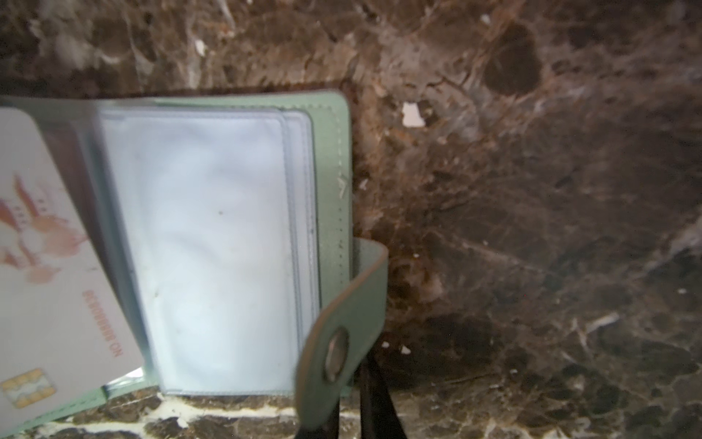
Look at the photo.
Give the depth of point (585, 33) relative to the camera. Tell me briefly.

It's about 0.067 meters away.

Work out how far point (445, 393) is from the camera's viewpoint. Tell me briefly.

Close to 0.100 meters.

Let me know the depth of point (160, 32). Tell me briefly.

Close to 0.074 meters.

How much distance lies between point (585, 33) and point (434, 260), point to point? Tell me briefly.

0.072 meters

